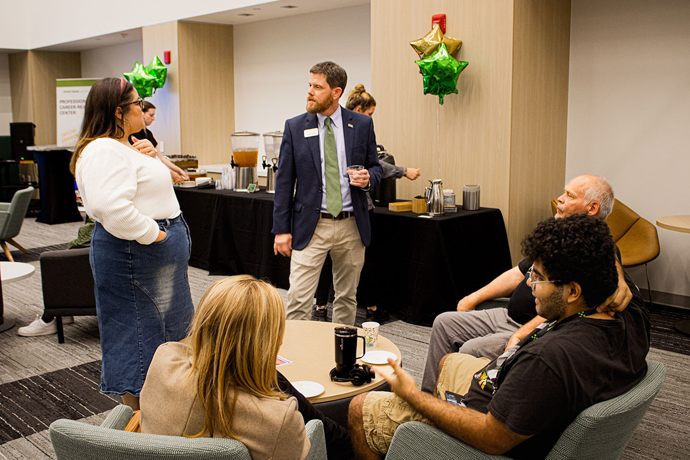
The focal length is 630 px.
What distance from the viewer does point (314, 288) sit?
3729mm

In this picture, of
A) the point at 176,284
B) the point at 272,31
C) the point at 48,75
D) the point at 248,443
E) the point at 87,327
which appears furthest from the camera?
the point at 48,75

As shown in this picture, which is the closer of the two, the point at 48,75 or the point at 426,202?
the point at 426,202

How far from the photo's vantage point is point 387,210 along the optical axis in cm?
479

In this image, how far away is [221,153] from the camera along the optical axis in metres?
8.88

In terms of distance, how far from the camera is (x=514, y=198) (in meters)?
4.92

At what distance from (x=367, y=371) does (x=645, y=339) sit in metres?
0.92

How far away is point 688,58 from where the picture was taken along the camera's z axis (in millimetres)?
4672

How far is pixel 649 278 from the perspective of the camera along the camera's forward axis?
5051 millimetres

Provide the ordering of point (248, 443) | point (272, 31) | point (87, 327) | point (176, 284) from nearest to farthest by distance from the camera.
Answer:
point (248, 443)
point (176, 284)
point (87, 327)
point (272, 31)

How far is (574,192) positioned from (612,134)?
8.48ft

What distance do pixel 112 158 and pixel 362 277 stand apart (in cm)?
270

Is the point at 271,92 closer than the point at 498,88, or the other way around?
the point at 498,88

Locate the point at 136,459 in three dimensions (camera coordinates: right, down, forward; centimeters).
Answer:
(-43, 48, 131)

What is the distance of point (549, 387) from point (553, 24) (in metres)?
4.21

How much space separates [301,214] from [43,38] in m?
9.49

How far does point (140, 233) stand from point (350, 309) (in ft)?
5.96

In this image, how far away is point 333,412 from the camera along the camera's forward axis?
2182 mm

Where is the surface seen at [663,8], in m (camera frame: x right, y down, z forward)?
(2.37, -1.66, 4.74)

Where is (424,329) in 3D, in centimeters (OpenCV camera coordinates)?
(55, 69, 441)

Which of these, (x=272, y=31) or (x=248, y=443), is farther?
(x=272, y=31)

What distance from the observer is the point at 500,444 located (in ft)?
5.24

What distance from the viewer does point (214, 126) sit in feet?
28.5
